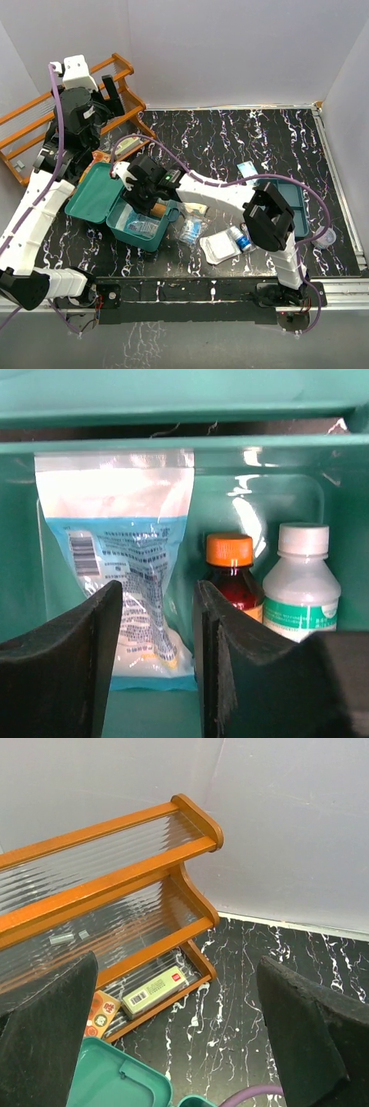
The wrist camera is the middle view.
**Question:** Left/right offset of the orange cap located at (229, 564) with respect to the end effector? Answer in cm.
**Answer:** 4.1cm right to line up with the orange cap located at (229, 564).

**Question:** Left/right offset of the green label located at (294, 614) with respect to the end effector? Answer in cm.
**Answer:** 7.9cm right to line up with the green label located at (294, 614).

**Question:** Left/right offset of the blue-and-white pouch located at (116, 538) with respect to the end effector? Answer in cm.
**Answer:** 2.3cm left to line up with the blue-and-white pouch located at (116, 538).

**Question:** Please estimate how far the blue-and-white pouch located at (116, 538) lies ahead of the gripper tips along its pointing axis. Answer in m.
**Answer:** Around 0.037m forward.

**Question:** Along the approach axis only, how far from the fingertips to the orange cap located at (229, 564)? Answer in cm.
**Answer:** 3.2cm along the approach axis.

